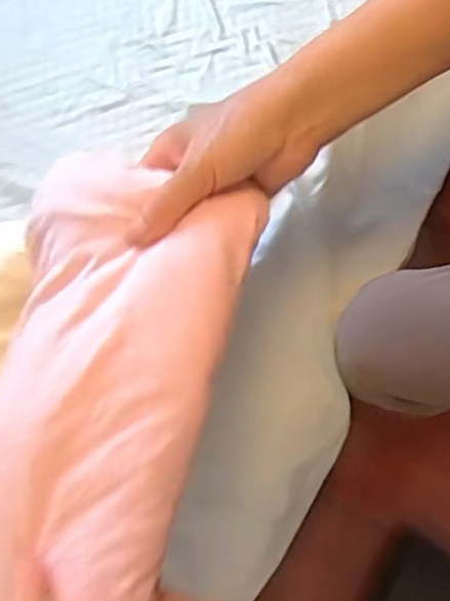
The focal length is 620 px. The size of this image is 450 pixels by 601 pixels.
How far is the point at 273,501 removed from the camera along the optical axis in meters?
0.615

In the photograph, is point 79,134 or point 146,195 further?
point 79,134

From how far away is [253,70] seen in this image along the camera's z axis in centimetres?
55.8

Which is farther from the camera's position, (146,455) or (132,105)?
(132,105)

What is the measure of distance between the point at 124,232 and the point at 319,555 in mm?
724

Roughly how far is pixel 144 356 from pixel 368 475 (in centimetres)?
72.4

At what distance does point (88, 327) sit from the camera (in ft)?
1.190

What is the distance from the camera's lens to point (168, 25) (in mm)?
579

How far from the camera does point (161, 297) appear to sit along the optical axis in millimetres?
348

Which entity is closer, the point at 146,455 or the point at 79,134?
the point at 146,455

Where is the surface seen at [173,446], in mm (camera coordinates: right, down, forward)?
(-22, 66, 347)

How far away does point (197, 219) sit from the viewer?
0.353 meters

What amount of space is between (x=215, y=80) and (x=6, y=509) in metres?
0.372

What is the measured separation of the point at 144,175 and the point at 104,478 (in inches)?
6.21

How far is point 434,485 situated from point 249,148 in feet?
2.609

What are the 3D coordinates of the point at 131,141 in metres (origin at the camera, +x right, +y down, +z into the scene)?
(-0.083, -0.147, 0.560)

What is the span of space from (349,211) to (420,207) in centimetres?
10.2

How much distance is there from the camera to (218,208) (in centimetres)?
35.3

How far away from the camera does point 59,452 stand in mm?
357

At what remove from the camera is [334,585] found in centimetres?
94.2

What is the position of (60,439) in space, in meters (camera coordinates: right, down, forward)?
(-0.078, 0.062, 0.357)
